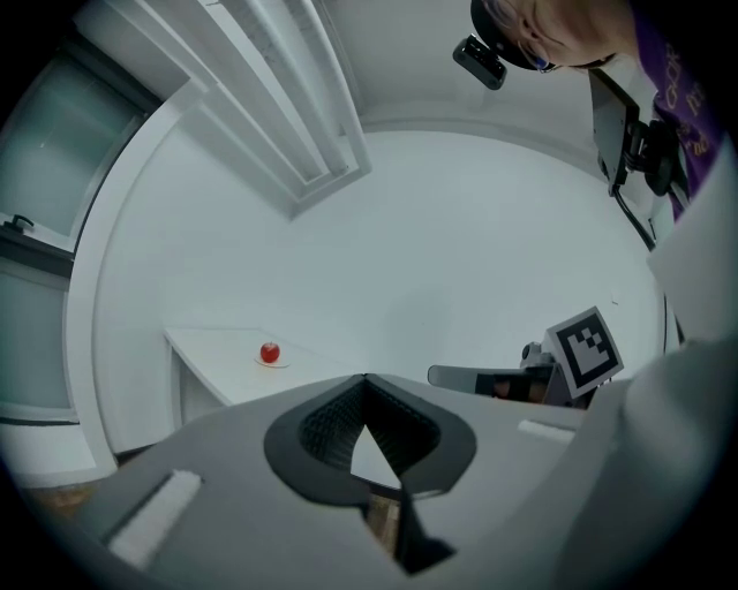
Where along the depth axis is the apple at 271,354, counting from the camera? Report lengths in cm. 62.2 centimetres.
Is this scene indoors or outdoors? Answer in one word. Indoors
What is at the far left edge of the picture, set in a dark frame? A window
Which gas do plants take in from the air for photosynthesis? Carbon dioxide
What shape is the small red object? Round
